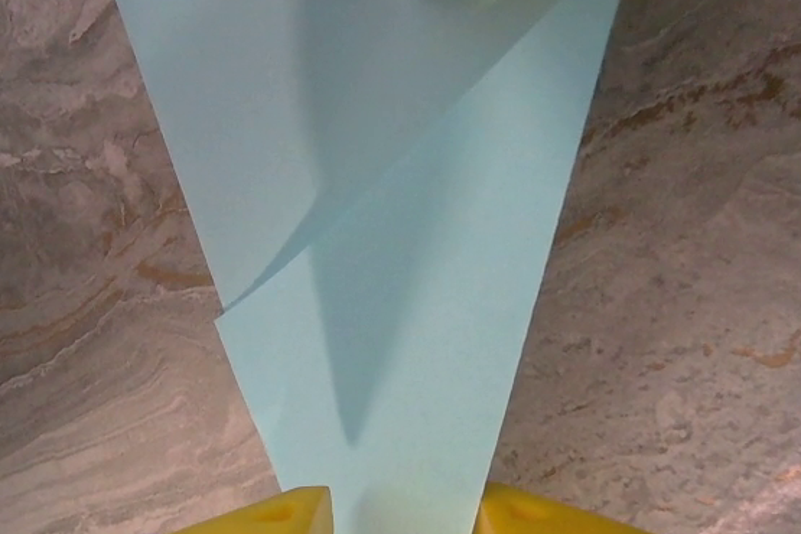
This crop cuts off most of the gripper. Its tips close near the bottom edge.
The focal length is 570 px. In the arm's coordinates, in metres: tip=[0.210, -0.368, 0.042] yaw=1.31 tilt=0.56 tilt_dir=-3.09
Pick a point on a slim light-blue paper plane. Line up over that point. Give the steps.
Slim light-blue paper plane: pixel (373, 127)
Where the gripper would land: (416, 486)
Error right in the picture ≈ -0.009 m
Error up in the picture ≈ 0.074 m
Picture right, in the arm's axes = (cos(yaw), sin(yaw)) = (cos(1.31), sin(1.31)) = (0.258, 0.966)
Picture up, in the arm's axes = (-sin(yaw), cos(yaw)) = (-0.966, 0.258)
Move = error right · picture right + error up · picture up = -0.009 · (0.258, 0.966) + 0.074 · (-0.966, 0.258) = (-0.074, 0.010) m
Goal = tip + move = (0.210, -0.368) + (-0.074, 0.010) = (0.136, -0.358) m
Distance to move = √((-0.074)² + 0.010²) = 0.075 m
Lined up before the move (within 0.02 m)? 0.075 ≥ 0.02, so no
